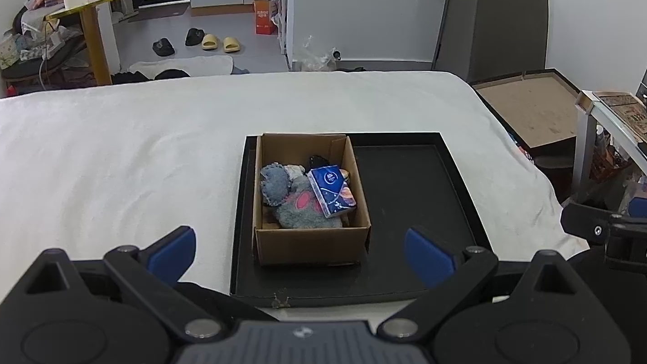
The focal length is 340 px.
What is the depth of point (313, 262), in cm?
45.9
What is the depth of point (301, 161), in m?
0.585
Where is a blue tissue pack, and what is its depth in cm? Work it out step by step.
Pixel: (332, 191)
Edges: (320, 166), (341, 213)
Size in pixels = √((341 - 320)² + (213 - 166)²) = 51 px
Real size ≈ 7.4 cm
Distance from the camera = focal length · real size / size in pixels = 340 · 7.4 / 51 = 49.3 cm
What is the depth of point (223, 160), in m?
0.663
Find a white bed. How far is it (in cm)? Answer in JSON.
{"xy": [102, 164], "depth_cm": 63.6}
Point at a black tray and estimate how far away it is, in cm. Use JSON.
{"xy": [415, 191], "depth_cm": 59.4}
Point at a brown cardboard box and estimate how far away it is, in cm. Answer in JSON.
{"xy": [313, 241], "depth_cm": 42.5}
